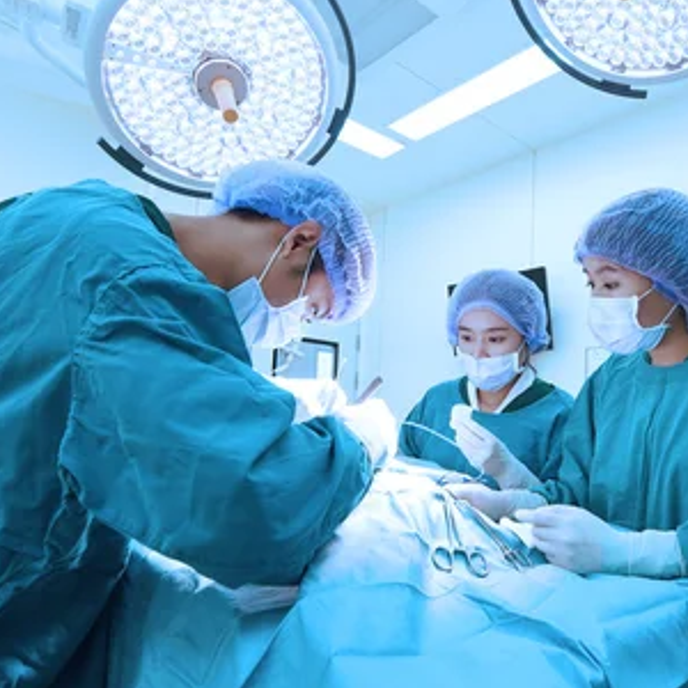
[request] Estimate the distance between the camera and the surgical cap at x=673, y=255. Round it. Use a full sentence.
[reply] The surgical cap at x=673, y=255 is at a depth of 119 cm.
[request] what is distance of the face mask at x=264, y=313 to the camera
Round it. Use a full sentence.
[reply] The distance from the camera to the face mask at x=264, y=313 is 107 cm.
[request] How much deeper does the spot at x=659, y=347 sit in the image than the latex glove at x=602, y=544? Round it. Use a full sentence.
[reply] The depth offset of the spot at x=659, y=347 relative to the latex glove at x=602, y=544 is 35 cm.
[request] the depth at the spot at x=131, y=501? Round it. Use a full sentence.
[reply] The range from the camera to the spot at x=131, y=501 is 65 cm.
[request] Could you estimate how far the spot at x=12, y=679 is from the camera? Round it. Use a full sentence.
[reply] The spot at x=12, y=679 has a depth from the camera of 77 cm.
